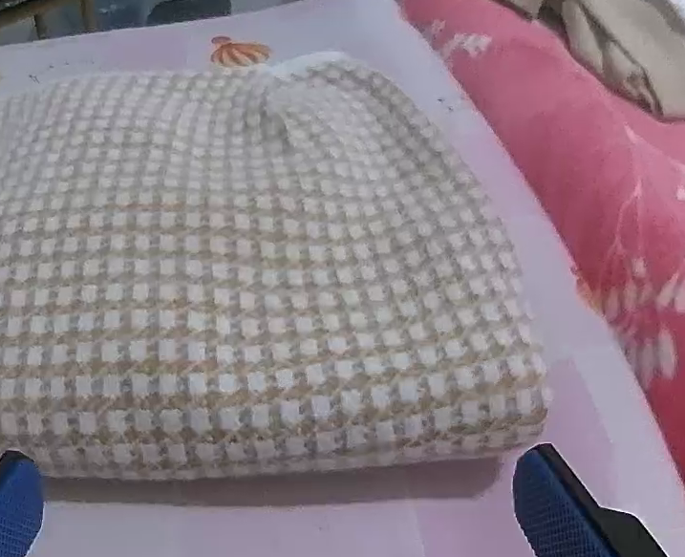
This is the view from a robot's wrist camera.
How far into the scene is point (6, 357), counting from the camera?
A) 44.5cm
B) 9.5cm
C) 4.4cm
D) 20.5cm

D

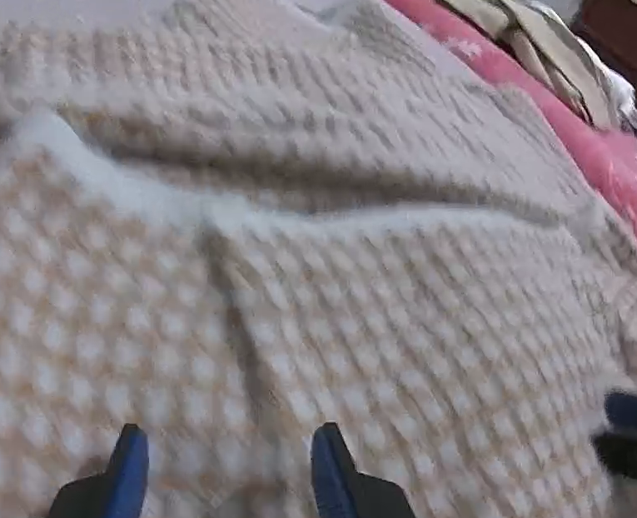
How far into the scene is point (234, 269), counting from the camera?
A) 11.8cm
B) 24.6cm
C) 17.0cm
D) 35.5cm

C

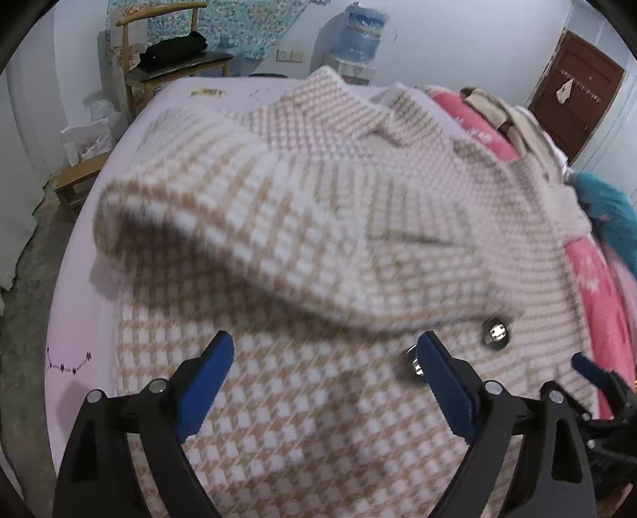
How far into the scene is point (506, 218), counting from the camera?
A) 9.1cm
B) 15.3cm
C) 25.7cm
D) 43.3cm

C

